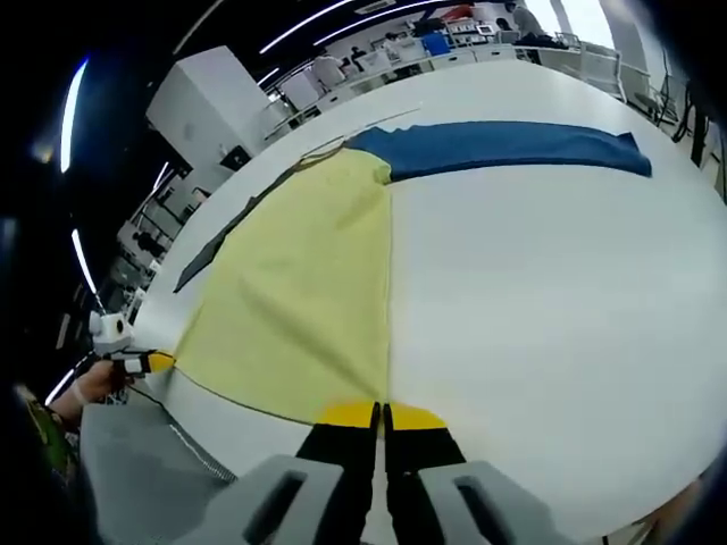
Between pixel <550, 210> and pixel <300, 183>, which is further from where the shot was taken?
That's pixel <300, 183>.
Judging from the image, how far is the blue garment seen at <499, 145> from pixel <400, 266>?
I get 172 mm.
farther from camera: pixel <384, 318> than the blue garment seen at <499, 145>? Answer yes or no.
no
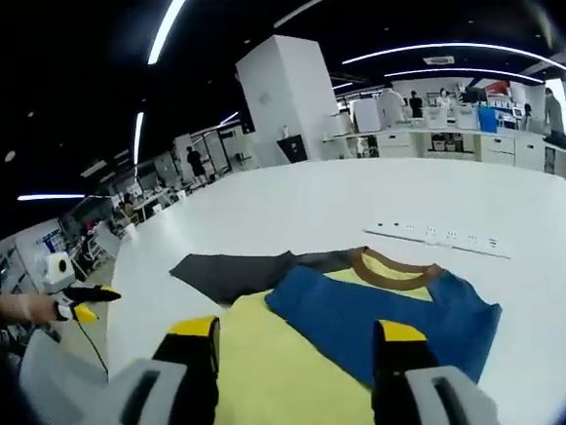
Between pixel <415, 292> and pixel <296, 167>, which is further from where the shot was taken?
That's pixel <296, 167>.
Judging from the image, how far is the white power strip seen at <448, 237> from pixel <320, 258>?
I get 236 mm.
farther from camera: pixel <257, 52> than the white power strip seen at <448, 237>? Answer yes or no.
yes
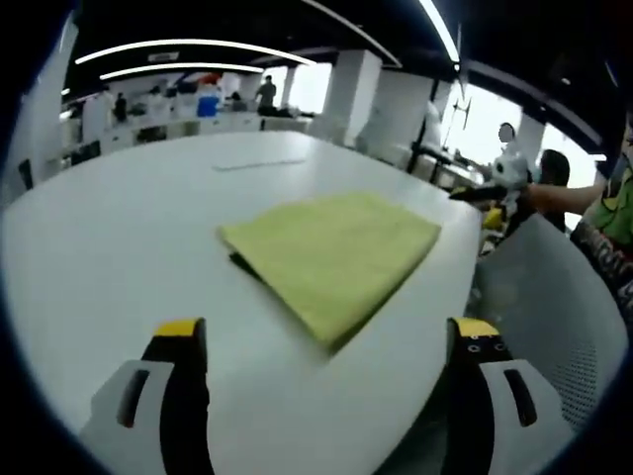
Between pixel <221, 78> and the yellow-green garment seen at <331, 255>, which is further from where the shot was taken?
That's pixel <221, 78>.
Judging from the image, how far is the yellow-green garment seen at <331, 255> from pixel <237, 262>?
I get 123 mm.
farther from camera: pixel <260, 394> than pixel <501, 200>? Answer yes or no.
no
